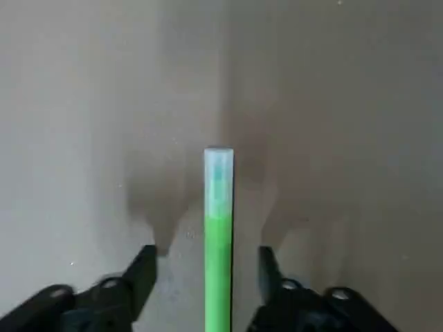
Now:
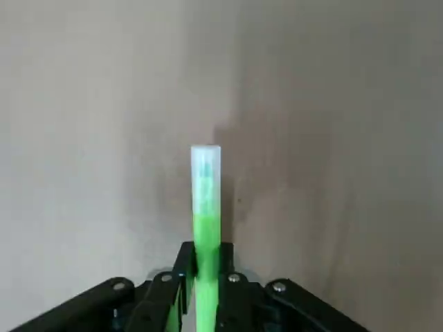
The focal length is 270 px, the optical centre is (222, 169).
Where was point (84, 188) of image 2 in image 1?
[21, 171]
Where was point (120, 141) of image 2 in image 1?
[60, 110]
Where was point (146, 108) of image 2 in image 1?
[89, 65]
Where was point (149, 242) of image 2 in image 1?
[106, 236]
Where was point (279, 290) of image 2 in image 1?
on the gripper
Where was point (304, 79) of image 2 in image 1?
[294, 19]
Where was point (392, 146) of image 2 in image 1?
[411, 109]
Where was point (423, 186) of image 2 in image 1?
out of view
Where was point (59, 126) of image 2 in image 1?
out of view
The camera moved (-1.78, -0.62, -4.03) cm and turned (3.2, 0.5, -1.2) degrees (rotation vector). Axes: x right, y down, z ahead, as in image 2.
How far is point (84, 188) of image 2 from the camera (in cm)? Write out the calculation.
Same point in image 1: (21, 171)
Lens distortion: small
With the camera's turn undone = (21, 171) rotated by (-3.2, -0.5, 1.2) degrees = (17, 182)
Shift in x = 17 - 84 = -67 px
Pixels from centre = 17 - 222 = -205 px
Depth = (focal length × move right - pixels from centre × move ahead) / shift = (270 × (-1.78) - (-205) × (-4.03)) / (-67) = (-480.6 - 826.15) / (-67) = -1306.75 / (-67) = 19.5 cm
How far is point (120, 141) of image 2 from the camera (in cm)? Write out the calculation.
Same point in image 1: (60, 110)
Lens distortion: small
With the camera's turn undone = (60, 110) rotated by (-3.2, -0.5, 1.2) degrees = (60, 122)
Shift in x = 60 - 120 = -60 px
Pixels from centre = 60 - 222 = -162 px
Depth = (focal length × move right - pixels from centre × move ahead) / shift = (270 × (-1.78) - (-162) × (-4.03)) / (-60) = (-480.6 - 652.86) / (-60) = -1133.46 / (-60) = 18.9 cm
